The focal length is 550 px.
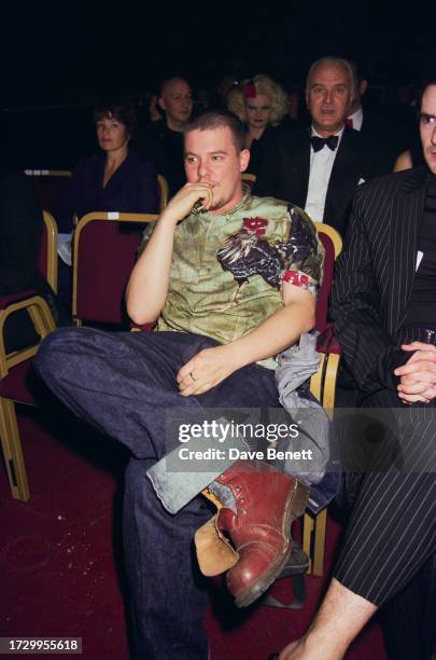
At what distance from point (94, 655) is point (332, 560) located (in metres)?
0.90

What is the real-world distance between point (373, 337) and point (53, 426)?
181cm

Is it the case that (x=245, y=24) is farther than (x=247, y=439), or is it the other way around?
(x=245, y=24)

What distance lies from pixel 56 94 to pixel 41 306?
759 inches

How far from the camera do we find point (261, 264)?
73.2 inches

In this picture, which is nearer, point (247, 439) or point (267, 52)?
point (247, 439)

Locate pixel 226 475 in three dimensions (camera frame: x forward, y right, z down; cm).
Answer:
(142, 2, 38)

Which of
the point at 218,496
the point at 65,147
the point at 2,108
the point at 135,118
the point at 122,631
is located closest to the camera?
the point at 218,496

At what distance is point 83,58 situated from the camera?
757 inches

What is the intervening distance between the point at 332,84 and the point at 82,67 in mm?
18666

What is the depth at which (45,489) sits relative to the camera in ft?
7.93

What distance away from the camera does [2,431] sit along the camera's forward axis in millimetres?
2223

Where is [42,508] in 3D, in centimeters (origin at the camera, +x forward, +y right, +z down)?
(230, -74, 75)

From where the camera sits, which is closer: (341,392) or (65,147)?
(341,392)

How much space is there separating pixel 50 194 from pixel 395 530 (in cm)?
331

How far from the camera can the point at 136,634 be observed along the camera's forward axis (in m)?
1.50

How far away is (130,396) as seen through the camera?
4.89ft

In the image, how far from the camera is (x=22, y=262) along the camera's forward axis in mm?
2312

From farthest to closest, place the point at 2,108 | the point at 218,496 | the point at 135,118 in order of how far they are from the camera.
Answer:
the point at 2,108 → the point at 135,118 → the point at 218,496

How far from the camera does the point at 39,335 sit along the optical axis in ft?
7.88

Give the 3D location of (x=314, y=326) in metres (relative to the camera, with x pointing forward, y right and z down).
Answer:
(2.04, 0.36, -0.01)

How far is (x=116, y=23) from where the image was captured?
18.9 metres

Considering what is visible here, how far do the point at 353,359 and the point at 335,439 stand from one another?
0.89 ft
